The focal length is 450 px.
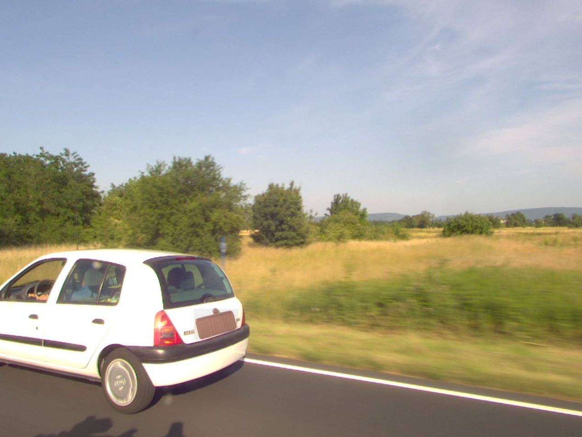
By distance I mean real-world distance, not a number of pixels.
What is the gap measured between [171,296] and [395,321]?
6.56m

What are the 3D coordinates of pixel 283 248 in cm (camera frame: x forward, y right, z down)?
(4017, -76, 258)

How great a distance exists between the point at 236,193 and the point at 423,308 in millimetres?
19449

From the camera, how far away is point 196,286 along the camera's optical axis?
12.0ft

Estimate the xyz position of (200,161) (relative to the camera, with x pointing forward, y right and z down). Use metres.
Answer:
(28.61, -5.82, -3.51)

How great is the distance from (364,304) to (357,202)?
196 ft

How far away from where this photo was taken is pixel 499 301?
30.1ft

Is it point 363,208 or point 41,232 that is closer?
point 41,232

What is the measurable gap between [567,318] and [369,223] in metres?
59.9

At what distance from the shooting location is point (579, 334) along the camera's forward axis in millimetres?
8785

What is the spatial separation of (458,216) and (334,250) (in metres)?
50.7

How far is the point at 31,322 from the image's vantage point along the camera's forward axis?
4.27 m

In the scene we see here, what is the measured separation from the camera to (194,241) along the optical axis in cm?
2800

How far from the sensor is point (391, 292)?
10.9 metres

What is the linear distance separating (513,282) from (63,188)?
182 feet

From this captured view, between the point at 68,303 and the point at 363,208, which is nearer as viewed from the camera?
the point at 68,303

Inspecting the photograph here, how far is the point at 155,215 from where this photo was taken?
26885mm

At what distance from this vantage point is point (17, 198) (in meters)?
44.4

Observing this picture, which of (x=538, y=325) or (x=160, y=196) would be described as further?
(x=160, y=196)

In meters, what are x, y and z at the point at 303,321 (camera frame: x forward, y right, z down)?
(10.73, 0.28, 2.34)

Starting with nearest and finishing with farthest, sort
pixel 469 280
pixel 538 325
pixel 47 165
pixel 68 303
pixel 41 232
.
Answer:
pixel 68 303 → pixel 538 325 → pixel 469 280 → pixel 41 232 → pixel 47 165

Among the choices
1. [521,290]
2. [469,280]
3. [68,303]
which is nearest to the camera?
[68,303]

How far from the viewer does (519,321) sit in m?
9.14
